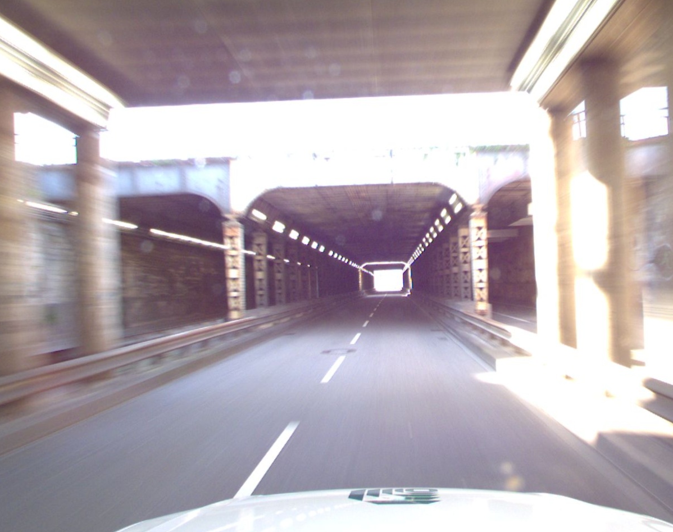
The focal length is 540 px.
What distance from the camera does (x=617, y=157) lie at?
6457mm

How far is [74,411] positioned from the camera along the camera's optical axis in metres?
7.20

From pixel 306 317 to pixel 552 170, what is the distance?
62.0ft

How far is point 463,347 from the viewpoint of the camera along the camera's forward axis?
1331 centimetres

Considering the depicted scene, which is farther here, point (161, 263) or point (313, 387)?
point (161, 263)

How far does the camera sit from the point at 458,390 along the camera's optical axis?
7.85 meters

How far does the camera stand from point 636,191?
5677 millimetres

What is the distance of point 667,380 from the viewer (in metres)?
4.64

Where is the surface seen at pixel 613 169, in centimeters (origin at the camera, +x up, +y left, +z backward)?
(118, -343, -645)

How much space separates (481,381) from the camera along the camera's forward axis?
329 inches

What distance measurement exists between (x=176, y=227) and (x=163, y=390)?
17918 millimetres

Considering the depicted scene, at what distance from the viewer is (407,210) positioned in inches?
932

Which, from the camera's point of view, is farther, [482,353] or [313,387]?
[482,353]

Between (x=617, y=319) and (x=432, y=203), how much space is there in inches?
619

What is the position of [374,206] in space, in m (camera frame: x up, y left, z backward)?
(2.40, -1.64, -22.38)

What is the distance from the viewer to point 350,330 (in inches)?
773

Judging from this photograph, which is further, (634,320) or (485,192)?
(485,192)

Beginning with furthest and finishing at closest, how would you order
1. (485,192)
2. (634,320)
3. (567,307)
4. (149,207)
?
(149,207) → (485,192) → (567,307) → (634,320)

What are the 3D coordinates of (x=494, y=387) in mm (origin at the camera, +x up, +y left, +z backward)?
(-1794, -2382, -7918)

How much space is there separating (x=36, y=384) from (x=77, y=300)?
7.79 ft

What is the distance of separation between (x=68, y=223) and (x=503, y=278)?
3764 cm

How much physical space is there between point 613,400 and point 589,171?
2.77 metres

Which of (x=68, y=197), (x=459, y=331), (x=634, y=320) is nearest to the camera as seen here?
(x=634, y=320)
